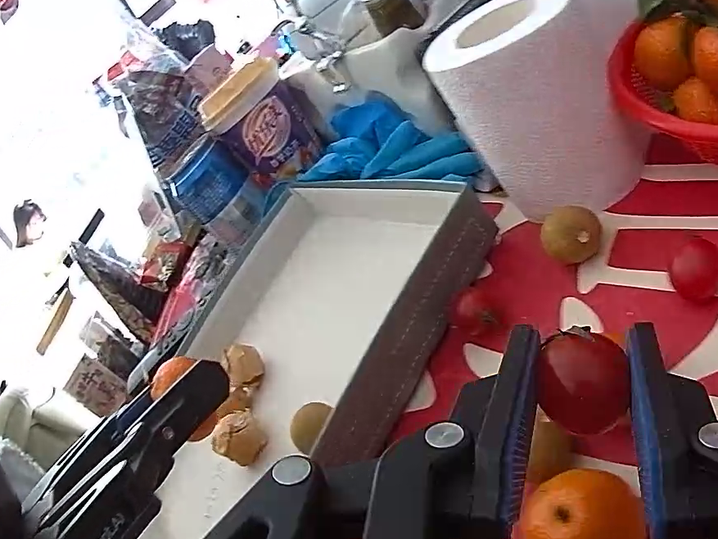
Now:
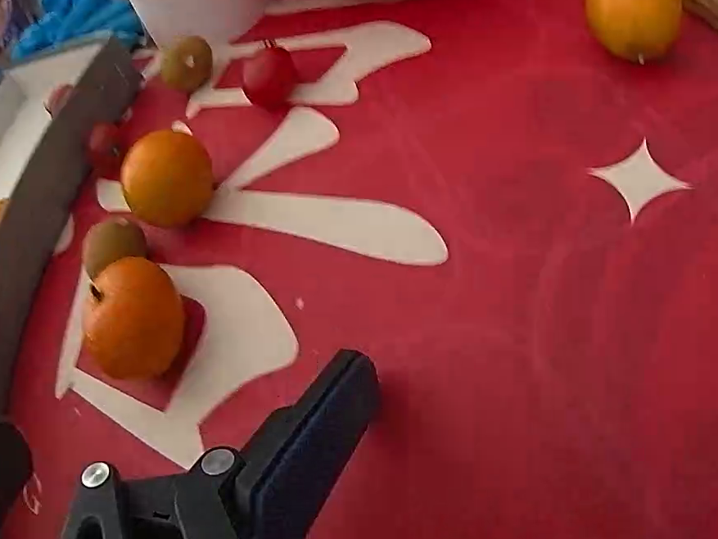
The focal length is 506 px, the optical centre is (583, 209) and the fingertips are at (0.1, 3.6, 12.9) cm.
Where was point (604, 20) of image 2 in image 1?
out of view
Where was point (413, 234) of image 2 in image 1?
out of view
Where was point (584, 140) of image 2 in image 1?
out of view
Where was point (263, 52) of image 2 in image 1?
[683, 241]
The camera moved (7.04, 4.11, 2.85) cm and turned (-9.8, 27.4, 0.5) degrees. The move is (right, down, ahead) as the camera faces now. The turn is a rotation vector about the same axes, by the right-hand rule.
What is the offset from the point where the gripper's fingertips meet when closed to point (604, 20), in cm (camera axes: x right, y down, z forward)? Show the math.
Match in image 1: out of view, so can't triangulate
Depth ≈ 15.5 cm
Right of the camera ≈ 0.7 cm
Down from the camera ≈ -6.1 cm
Offset = (right, down, depth) - fingertips = (0.7, -6.1, 15.5) - (0.1, 3.6, 12.9) = (0.6, -9.7, 2.6) cm
Between the fingers? no
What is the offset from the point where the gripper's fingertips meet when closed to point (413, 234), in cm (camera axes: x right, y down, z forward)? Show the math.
Match in image 1: out of view, so can't triangulate
Depth ≈ 13.6 cm
Right of the camera ≈ -4.8 cm
Down from the camera ≈ 0.7 cm
Offset = (right, down, depth) - fingertips = (-4.8, 0.7, 13.6) - (0.1, 3.6, 12.9) = (-4.9, -2.9, 0.7) cm
Between the fingers? no
